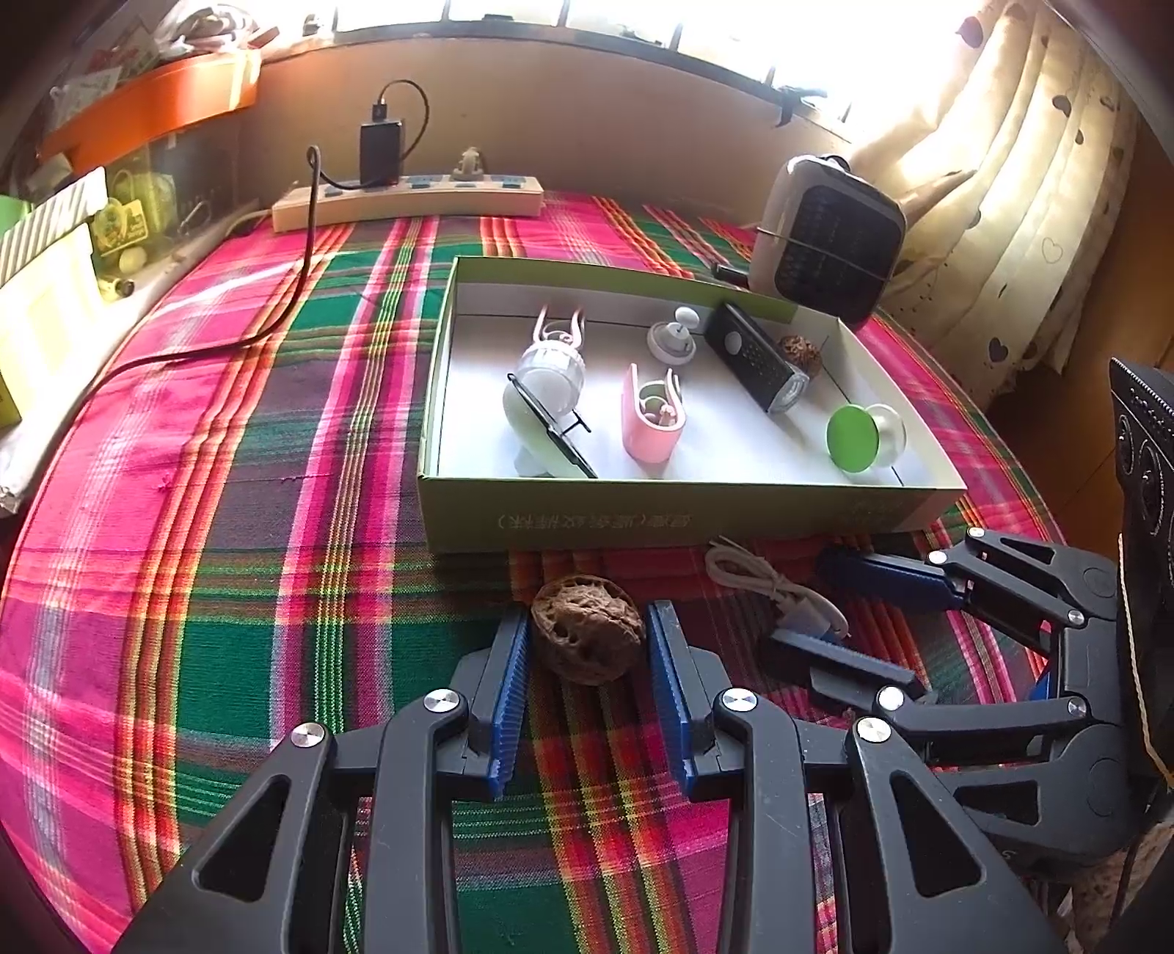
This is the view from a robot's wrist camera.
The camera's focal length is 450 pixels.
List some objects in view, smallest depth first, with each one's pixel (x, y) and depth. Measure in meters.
white charging cable: [730, 565]; 0.151 m
pink plastic holder: [653, 414]; 0.182 m
green cardboard box: [734, 471]; 0.183 m
green and white knob: [859, 439]; 0.186 m
white suction cup: [673, 343]; 0.210 m
black remote control: [756, 362]; 0.213 m
black power adapter: [380, 147]; 0.274 m
power strip: [430, 194]; 0.310 m

